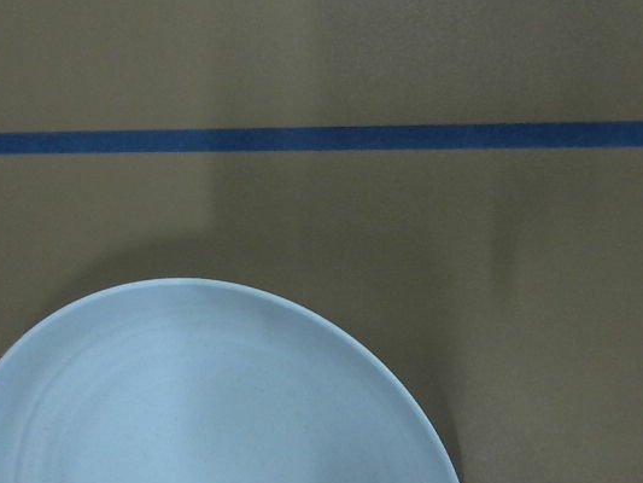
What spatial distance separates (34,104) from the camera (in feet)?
0.84

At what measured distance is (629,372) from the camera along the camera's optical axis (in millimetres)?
223

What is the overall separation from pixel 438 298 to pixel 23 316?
19.3 cm

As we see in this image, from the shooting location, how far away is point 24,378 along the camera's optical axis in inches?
9.55

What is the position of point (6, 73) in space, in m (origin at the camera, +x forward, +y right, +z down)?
(0.258, -0.143, -0.077)

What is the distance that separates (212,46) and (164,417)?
164 mm

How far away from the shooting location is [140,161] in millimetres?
250

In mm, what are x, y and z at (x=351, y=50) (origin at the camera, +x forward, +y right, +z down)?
(232, 13, -79)

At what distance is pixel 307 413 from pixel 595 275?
5.19 inches

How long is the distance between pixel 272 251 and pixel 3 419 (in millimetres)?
140

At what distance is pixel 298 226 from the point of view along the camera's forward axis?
0.24 m

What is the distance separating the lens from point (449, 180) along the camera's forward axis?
22.9 cm

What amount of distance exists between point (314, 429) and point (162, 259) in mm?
101

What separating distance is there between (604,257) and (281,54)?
0.514 ft

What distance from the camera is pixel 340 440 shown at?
0.774ft

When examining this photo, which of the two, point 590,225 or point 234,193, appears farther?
point 234,193

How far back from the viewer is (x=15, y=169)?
26.0 centimetres

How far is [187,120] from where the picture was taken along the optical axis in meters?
0.24

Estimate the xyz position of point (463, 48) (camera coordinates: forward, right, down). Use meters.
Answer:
(0.225, 0.058, -0.078)

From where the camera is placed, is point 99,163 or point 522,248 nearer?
point 522,248
